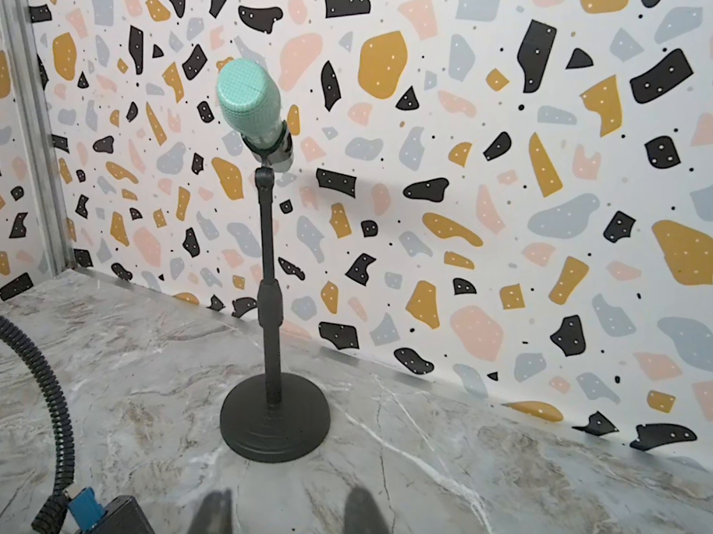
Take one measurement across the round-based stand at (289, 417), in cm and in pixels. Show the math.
Real size ≈ 11.1 cm
Edges: (221, 417), (329, 417)
Apparent size = 329 − 221 = 108 px
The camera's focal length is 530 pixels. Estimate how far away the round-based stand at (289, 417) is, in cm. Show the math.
Depth = focal length × real size ÷ apparent size = 530 × 11.1 ÷ 108 = 54.5 cm
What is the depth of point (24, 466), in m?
0.508
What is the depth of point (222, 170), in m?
0.712
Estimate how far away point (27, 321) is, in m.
0.748
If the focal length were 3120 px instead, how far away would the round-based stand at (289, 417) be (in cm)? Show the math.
Depth = focal length × real size ÷ apparent size = 3120 × 11.1 ÷ 108 = 320.7 cm
